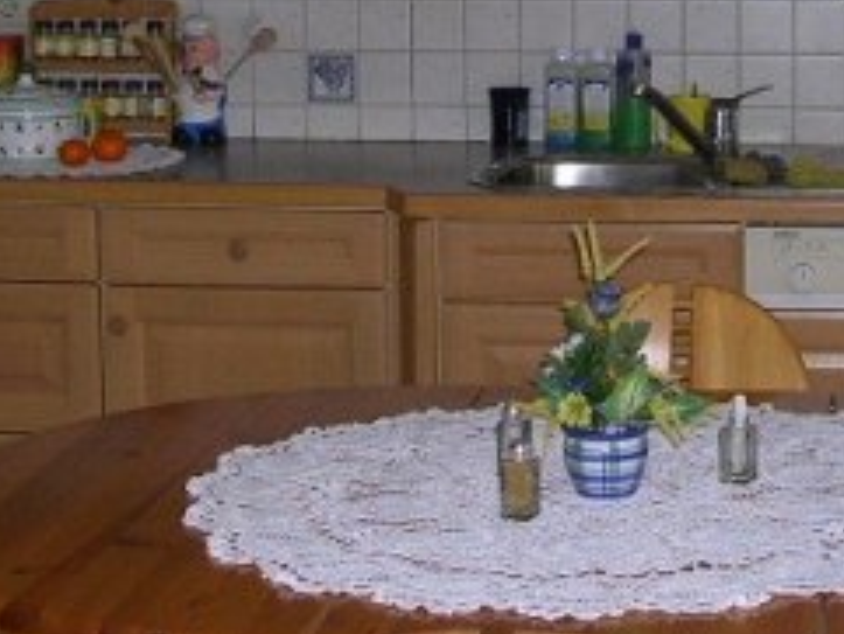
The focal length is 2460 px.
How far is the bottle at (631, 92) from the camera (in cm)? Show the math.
Endpoints: (631, 31), (631, 155)
True size ≈ 23.0 cm
Size in pixels = 155 - 31 = 124 px
Depth = focal length × true size / size in pixels = 2460 × 23.0 / 124 = 456.3 cm
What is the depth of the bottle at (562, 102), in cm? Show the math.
Endpoints: (560, 50), (559, 153)
True size ≈ 19.2 cm
Size in pixels = √((560 - 559)² + (153 - 50)²) = 103 px
Depth = focal length × true size / size in pixels = 2460 × 19.2 / 103 = 458.6 cm
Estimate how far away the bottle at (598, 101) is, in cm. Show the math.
Endpoints: (595, 50), (595, 152)
True size ≈ 18.9 cm
Size in pixels = 152 - 50 = 102 px
Depth = focal length × true size / size in pixels = 2460 × 18.9 / 102 = 455.8 cm
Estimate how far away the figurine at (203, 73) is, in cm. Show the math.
Endpoints: (201, 15), (199, 147)
True size ≈ 24.9 cm
Size in pixels = √((201 - 199)² + (147 - 15)²) = 132 px
Depth = focal length × true size / size in pixels = 2460 × 24.9 / 132 = 464.0 cm
